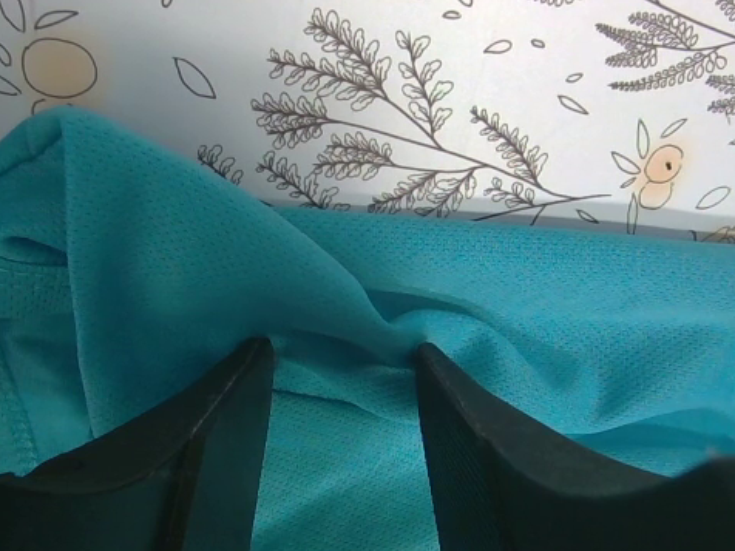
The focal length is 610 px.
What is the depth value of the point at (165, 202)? 11.1 cm.
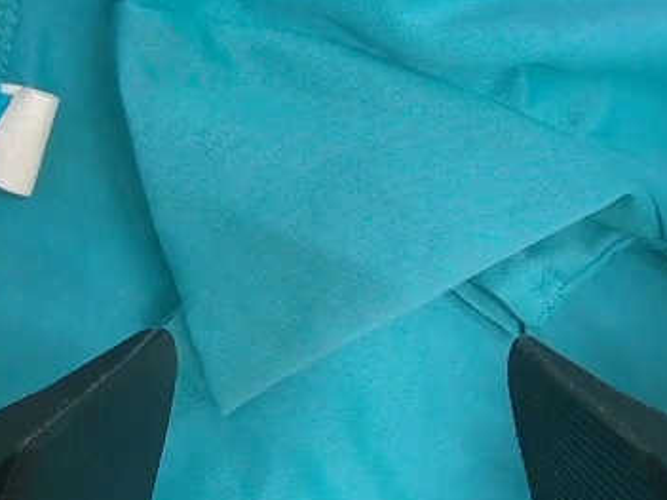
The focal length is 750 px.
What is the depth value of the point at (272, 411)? 21.7 cm.
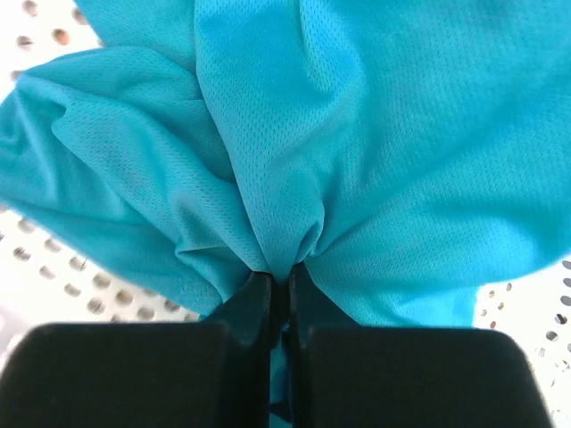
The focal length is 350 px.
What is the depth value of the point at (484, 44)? 11.9 cm.
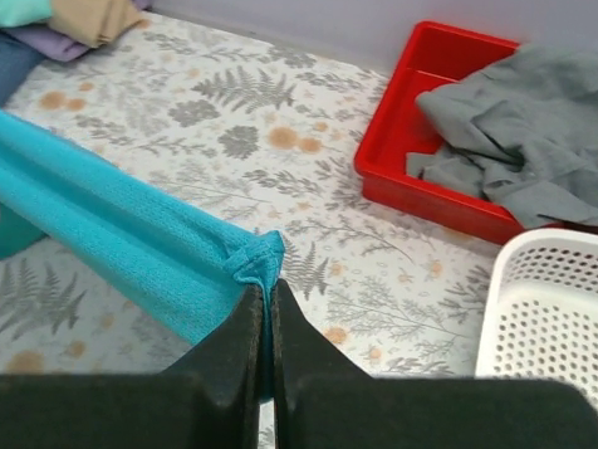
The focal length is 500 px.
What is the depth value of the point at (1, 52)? 71.5 cm.
